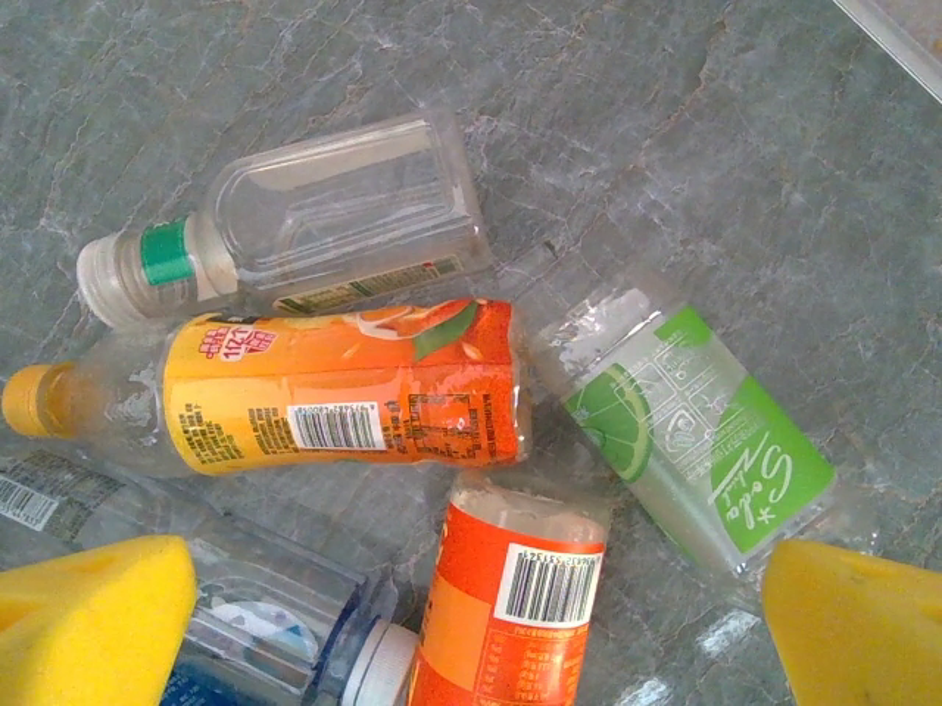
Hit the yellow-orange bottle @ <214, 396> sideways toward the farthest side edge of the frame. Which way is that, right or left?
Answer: right
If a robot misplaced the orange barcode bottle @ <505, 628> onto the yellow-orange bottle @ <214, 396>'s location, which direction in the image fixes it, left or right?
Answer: right
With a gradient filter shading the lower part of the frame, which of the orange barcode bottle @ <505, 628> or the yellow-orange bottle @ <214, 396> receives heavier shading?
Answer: the orange barcode bottle
